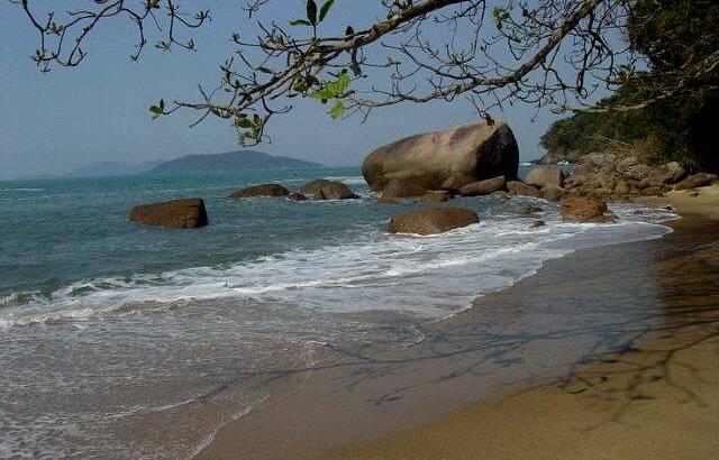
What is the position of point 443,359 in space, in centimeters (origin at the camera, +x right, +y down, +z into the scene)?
(59, 92, 475)

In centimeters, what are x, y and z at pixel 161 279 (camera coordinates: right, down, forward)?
(-284, 71, 959)

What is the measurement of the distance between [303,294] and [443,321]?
7.00ft

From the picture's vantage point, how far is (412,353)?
195 inches

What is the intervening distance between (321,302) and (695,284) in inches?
153

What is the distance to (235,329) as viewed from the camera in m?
5.99

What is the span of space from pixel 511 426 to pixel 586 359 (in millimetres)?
1300

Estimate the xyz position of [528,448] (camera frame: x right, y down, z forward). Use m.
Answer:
(0.79, 1.02, 3.13)

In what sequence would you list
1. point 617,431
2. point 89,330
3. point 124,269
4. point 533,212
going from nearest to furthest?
point 617,431 < point 89,330 < point 124,269 < point 533,212

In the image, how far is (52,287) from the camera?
9.27 m

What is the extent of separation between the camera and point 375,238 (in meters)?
14.1

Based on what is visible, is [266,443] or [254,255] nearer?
[266,443]

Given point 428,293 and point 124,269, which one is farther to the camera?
point 124,269

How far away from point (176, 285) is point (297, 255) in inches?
126

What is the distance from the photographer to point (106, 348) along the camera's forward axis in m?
5.45

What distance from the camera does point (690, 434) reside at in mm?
3113

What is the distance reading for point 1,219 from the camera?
23.3 metres

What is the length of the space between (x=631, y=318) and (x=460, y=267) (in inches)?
152

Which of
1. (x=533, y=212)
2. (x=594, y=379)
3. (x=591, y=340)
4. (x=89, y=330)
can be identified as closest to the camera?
(x=594, y=379)

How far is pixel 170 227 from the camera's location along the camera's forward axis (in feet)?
56.8

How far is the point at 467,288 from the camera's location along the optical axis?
25.1ft

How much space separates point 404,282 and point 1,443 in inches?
210
